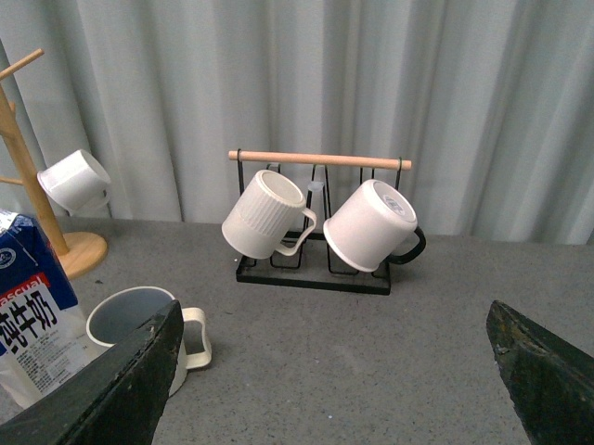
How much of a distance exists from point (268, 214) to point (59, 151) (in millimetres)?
423

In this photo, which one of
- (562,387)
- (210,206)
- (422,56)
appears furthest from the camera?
(210,206)

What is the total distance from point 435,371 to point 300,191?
0.903 ft

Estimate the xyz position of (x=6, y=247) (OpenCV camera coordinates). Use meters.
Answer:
(-0.210, 0.015, 0.264)

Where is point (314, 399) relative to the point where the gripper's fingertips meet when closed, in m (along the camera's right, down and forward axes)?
(0.010, 0.159, 0.287)

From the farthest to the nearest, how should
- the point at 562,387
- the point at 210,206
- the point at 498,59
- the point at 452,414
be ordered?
the point at 210,206, the point at 498,59, the point at 452,414, the point at 562,387

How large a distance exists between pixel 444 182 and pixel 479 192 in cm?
7.1

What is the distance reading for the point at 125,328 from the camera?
389 mm

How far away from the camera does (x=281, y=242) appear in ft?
1.83

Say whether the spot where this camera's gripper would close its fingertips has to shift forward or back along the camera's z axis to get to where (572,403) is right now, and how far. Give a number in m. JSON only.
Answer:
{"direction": "back", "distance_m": 0.028}

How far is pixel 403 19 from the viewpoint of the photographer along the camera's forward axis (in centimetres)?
50.9

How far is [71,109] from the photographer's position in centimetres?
61.1

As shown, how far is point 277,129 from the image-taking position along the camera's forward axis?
631 millimetres

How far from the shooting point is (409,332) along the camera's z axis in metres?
0.47

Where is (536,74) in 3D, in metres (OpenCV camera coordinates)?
(0.364, -0.232, 0.557)

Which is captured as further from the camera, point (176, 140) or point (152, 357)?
point (176, 140)

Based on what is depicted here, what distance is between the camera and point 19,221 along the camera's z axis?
10.87 inches

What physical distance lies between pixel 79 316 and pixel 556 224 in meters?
0.75

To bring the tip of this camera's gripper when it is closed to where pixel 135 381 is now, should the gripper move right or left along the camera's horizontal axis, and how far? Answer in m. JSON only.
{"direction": "left", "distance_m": 0.041}

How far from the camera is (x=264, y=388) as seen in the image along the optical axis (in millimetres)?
396

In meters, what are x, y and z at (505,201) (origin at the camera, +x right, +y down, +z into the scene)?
(0.372, -0.045, 0.658)

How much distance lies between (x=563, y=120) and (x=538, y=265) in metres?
0.23

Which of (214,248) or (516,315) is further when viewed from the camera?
(214,248)

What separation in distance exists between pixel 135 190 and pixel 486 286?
613mm

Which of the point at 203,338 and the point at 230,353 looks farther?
the point at 230,353

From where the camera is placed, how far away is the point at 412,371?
417 millimetres

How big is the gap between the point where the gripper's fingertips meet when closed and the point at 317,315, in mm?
405
